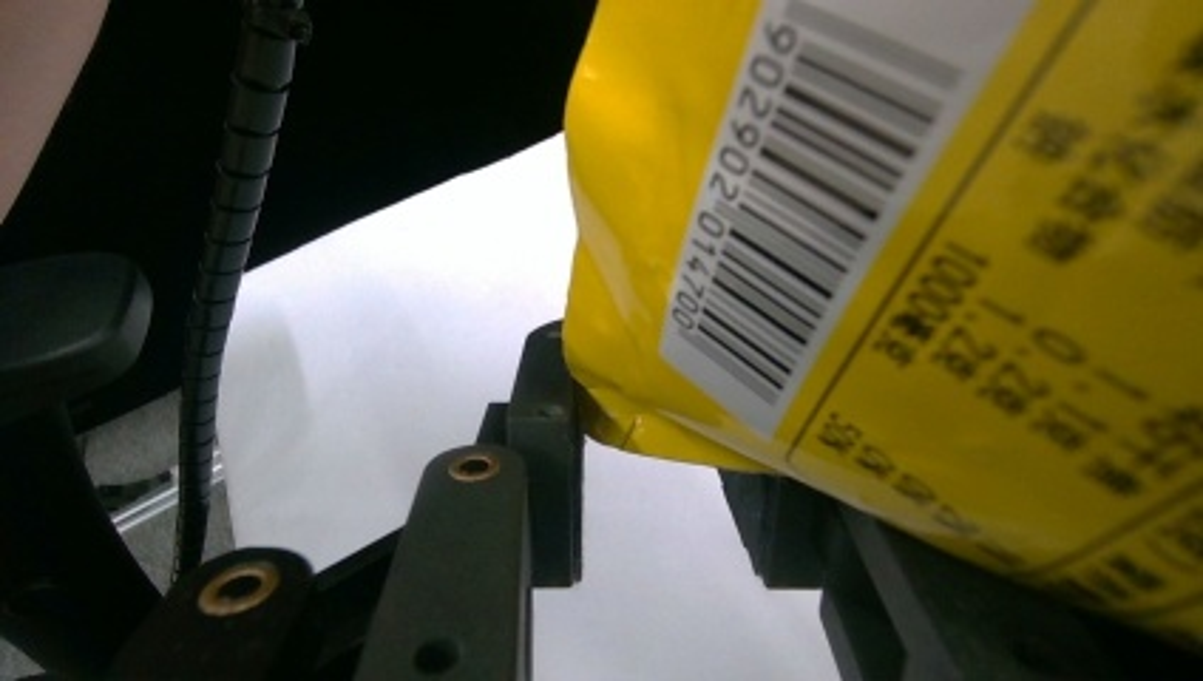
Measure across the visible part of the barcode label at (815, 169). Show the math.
True size ~ 1.6 cm
Endpoints: (726, 116), (894, 217)
Size in the image = sqrt((894 - 726)**2 + (217 - 116)**2) = 196 px
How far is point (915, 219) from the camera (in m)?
0.045
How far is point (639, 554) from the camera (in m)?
0.214
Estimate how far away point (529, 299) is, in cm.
31.5
